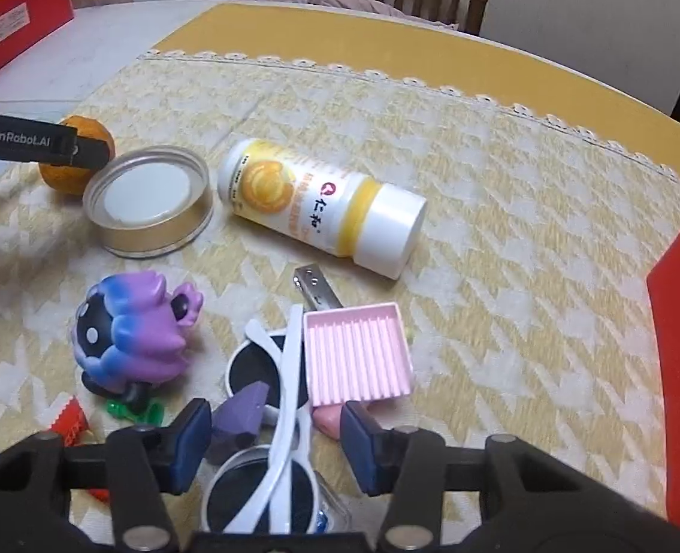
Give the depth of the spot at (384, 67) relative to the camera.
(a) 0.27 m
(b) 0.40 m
b
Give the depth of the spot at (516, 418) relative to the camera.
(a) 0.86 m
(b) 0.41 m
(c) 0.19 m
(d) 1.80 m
c
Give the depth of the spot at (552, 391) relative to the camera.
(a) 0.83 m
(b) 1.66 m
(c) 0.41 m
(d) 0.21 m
d
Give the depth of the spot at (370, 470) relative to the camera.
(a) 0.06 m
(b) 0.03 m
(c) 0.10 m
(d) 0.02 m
c
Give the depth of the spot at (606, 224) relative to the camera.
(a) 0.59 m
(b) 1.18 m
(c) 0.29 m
c
